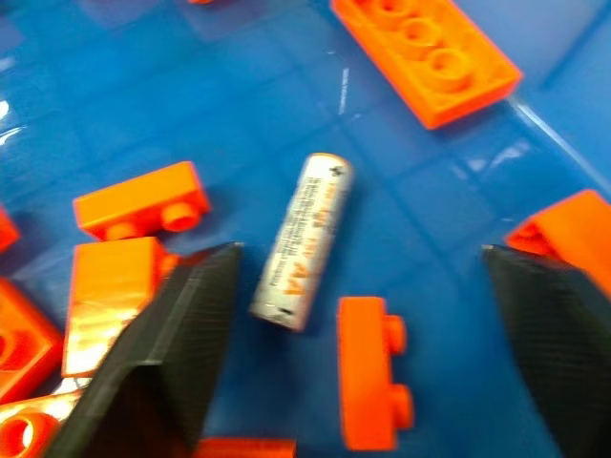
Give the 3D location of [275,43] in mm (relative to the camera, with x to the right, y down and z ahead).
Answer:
(-9, -69, 139)

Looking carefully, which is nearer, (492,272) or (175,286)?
(175,286)

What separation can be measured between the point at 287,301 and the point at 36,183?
8.9 centimetres

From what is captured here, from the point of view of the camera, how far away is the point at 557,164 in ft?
0.39

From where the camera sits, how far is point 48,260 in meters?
0.11

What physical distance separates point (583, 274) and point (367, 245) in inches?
1.99

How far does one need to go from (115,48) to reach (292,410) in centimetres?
13.9

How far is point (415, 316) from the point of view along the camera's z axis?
10.0cm

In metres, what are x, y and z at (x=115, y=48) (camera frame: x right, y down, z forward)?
(-0.069, -0.068, 0.139)

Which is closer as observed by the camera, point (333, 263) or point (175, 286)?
point (175, 286)

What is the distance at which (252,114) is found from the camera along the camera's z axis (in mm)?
126

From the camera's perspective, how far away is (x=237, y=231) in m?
0.11

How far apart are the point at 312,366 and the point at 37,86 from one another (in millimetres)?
135

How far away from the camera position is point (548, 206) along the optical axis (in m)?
0.11

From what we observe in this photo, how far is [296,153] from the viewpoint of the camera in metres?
0.12

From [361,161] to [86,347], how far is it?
90mm

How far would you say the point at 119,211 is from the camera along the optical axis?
3.87 inches

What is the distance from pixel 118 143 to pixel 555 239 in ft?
0.43

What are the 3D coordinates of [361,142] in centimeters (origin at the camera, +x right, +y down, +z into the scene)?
(1.9, -2.8, 12.1)

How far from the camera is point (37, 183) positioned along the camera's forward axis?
0.382ft

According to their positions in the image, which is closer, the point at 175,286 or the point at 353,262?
the point at 175,286
